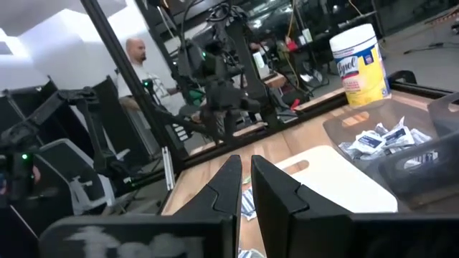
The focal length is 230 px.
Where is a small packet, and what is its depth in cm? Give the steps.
Location: (368, 142)
Opposite edges: (356, 139), (381, 147)
Apparent span = √((381 - 356)² + (147 - 139)²) = 26 px
True span ≈ 4.7 cm
Distance from the camera = focal length × true span / apparent span = 230 × 4.7 / 26 = 41.6 cm
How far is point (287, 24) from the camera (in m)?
4.526
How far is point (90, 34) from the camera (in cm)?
346.2
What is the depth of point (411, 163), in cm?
30.4
